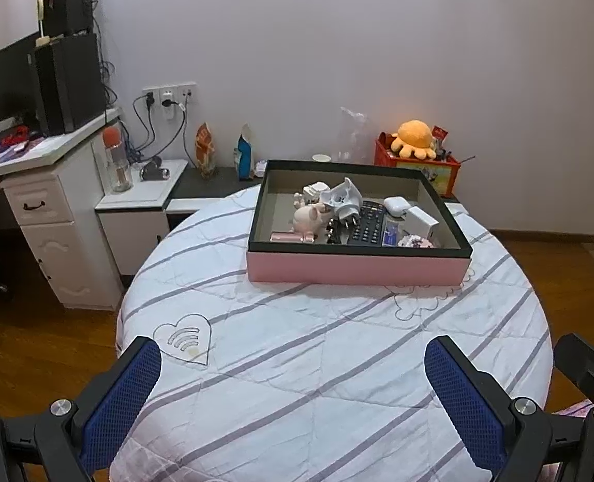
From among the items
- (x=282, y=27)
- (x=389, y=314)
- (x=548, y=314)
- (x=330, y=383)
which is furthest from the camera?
(x=548, y=314)

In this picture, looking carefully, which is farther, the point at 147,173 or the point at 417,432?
the point at 147,173

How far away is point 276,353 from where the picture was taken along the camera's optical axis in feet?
1.00

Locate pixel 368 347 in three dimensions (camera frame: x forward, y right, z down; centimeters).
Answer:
(31.5, 7.5, 11.1)

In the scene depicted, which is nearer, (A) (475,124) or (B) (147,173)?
(B) (147,173)

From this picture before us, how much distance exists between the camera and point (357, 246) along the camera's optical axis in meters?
0.36

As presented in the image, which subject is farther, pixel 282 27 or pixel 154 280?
pixel 282 27

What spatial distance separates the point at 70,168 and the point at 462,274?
1140mm

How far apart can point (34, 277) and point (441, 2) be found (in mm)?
2397

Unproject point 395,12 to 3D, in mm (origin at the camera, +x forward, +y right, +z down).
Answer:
(1004, 402, -929)

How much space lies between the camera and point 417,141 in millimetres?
1157

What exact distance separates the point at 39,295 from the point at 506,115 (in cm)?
251.9

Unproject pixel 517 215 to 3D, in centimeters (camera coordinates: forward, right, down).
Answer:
(163.1, 136.5, -16.1)

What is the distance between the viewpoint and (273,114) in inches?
49.73

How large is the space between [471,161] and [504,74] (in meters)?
0.49

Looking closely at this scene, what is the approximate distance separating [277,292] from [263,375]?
11.2 cm

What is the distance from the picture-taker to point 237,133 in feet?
4.29

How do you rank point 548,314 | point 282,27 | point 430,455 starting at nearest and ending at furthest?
1. point 430,455
2. point 282,27
3. point 548,314

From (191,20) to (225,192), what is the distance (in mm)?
736

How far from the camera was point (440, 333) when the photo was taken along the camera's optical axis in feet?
1.07

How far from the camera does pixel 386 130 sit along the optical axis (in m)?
1.31

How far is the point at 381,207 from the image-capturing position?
1.685ft

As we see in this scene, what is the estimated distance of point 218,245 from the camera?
1.435 feet
